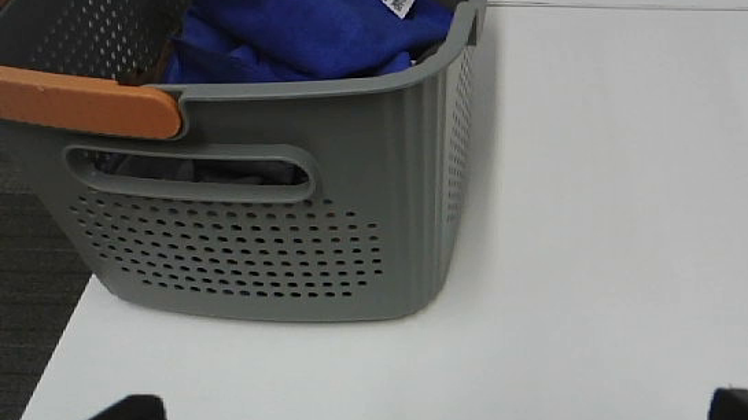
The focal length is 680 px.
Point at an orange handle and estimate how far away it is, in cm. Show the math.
Position in the image: (87, 100)
Edge pixels: (86, 132), (93, 78)
Apparent size = √((93 − 86)² + (132 − 78)²) = 54 px
Physical size ≈ 2.5 cm
Depth = focal length × physical size ÷ apparent size = 680 × 2.5 ÷ 54 = 31.5 cm
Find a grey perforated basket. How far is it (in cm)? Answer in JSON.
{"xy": [273, 225], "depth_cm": 35.5}
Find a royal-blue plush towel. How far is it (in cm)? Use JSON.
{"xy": [297, 21], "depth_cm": 48.2}
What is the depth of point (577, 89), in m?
0.595
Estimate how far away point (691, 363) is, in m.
0.415
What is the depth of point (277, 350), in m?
0.424
